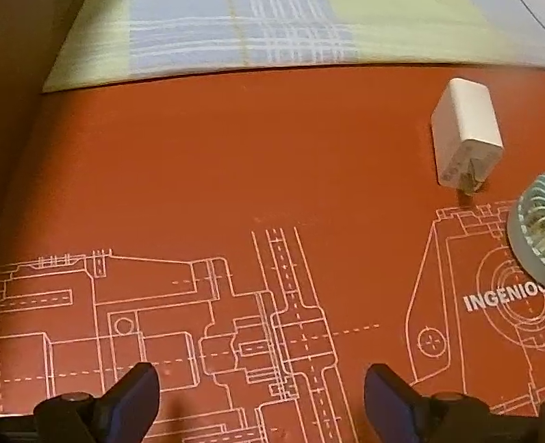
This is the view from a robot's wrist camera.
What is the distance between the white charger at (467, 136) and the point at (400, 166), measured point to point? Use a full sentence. Going straight from the white charger at (467, 136) to the point at (400, 166) covers 46 mm.
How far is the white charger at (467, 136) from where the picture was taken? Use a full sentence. The estimated depth of the white charger at (467, 136) from the camera is 257 mm.
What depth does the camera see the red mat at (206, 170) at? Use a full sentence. In this image, the depth of the red mat at (206, 170) is roughly 266 mm.
